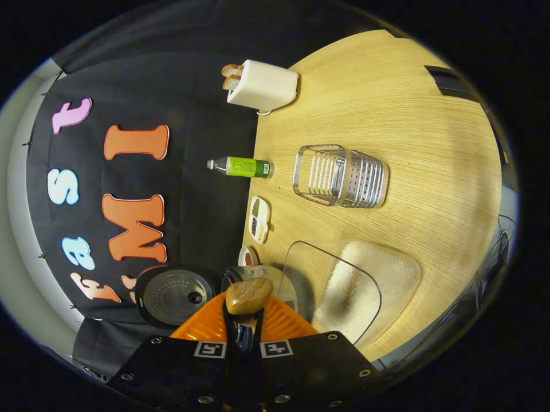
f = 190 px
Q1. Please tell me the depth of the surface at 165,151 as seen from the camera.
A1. 62.7 cm

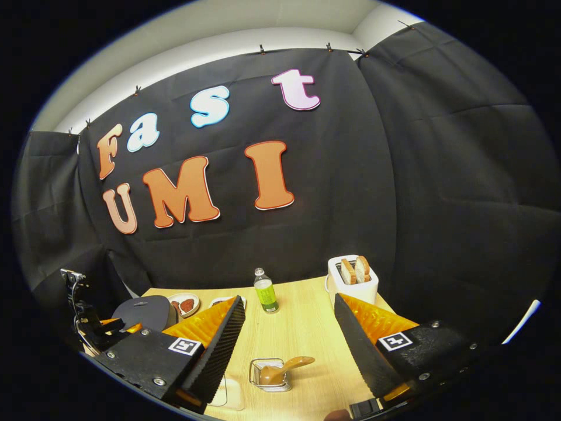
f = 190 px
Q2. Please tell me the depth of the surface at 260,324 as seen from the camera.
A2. 52.5 cm

